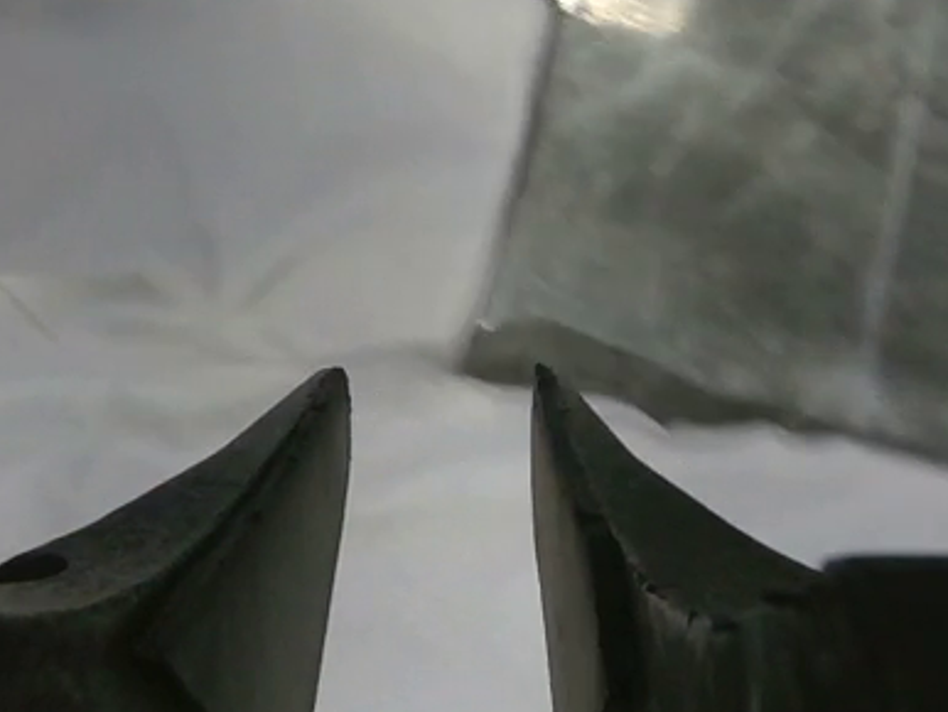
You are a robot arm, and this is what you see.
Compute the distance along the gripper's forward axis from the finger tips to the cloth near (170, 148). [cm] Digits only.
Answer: 9.4
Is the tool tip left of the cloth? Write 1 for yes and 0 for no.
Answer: 0
